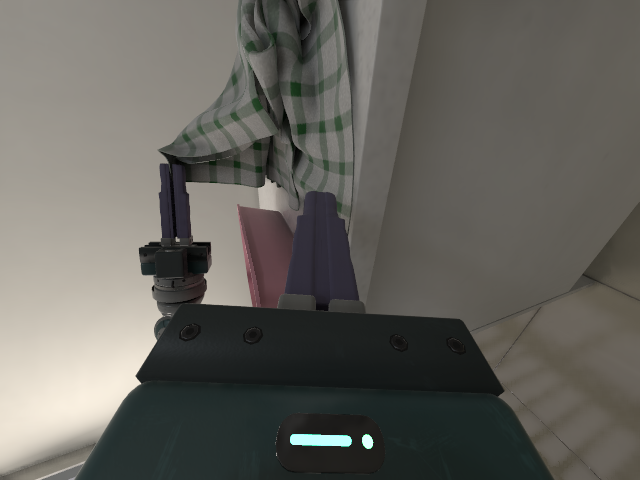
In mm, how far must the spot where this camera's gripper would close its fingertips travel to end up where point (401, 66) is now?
97

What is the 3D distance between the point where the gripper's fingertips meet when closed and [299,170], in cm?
10.0

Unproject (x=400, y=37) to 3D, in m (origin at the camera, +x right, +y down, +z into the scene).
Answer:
(0.046, -0.116, 0.130)

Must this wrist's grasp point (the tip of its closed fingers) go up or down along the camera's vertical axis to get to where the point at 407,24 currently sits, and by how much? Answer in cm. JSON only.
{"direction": "up", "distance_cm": 9.4}

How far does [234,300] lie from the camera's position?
3.102 feet

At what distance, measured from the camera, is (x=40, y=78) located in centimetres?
48.0

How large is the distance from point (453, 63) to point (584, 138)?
0.28 meters

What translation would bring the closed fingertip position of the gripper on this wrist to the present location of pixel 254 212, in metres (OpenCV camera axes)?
(-0.119, -0.022, 0.244)

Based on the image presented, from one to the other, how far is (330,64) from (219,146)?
0.16 m

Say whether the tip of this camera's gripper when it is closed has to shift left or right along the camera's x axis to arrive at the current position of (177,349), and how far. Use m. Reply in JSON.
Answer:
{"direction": "left", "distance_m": 0.032}

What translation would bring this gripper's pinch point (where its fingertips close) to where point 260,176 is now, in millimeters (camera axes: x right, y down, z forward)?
(-88, -67, 171)

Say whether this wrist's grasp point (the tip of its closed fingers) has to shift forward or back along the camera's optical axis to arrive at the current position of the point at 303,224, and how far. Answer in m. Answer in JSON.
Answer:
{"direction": "back", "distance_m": 0.045}

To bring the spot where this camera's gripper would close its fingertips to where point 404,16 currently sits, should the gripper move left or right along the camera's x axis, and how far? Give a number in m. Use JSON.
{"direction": "right", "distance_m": 0.047}

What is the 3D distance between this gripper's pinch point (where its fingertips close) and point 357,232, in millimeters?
45

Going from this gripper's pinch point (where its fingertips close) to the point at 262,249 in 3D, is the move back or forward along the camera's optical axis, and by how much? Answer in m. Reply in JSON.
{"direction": "forward", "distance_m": 0.138}

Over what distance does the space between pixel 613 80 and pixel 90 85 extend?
921 millimetres

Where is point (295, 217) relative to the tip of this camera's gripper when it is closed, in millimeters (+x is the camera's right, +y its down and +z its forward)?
(-38, -7, 185)

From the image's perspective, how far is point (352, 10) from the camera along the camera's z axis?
0.468 feet

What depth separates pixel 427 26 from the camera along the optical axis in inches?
6.68

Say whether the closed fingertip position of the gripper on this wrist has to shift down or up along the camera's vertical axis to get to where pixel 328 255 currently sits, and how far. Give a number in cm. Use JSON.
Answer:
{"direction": "down", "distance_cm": 3.5}
